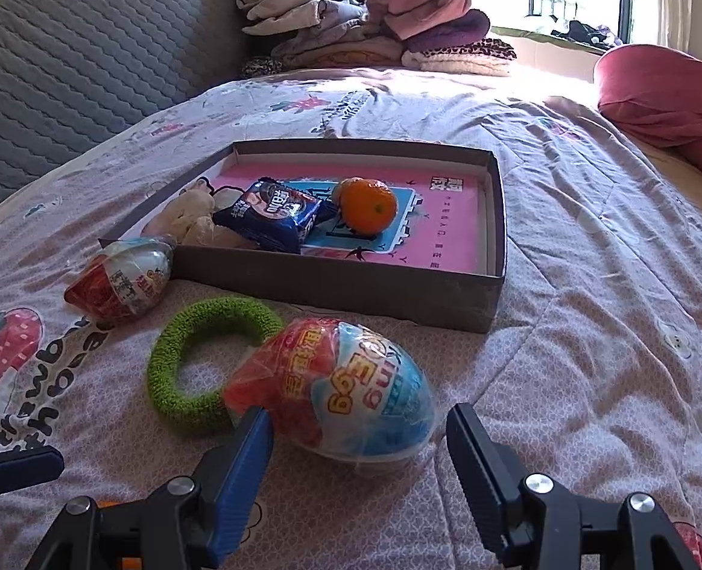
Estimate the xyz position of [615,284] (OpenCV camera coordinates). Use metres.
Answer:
(0.183, -0.005, 0.210)

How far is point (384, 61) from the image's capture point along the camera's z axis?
3.660 feet

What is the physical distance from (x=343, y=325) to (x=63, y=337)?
21.1 centimetres

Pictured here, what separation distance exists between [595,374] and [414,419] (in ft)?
0.39

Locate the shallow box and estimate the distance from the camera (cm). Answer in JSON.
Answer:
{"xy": [397, 290], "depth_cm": 19.8}

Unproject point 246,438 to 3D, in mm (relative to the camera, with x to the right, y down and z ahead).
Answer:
(-30, 43, 95)

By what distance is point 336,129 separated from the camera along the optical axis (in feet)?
1.64

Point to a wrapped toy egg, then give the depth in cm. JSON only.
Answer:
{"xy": [348, 386], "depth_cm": 11.3}

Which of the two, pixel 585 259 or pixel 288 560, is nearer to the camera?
pixel 288 560

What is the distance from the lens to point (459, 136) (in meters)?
0.47

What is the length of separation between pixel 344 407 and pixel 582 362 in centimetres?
13.9

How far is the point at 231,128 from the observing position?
1.814ft

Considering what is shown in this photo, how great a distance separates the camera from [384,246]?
260 mm

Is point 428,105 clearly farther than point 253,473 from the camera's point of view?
Yes

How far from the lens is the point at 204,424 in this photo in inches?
5.58

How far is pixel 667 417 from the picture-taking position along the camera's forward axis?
0.13m

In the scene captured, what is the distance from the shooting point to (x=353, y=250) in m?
0.26

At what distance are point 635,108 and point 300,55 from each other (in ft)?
3.65

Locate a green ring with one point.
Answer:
[186, 365]

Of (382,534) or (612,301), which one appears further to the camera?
(612,301)
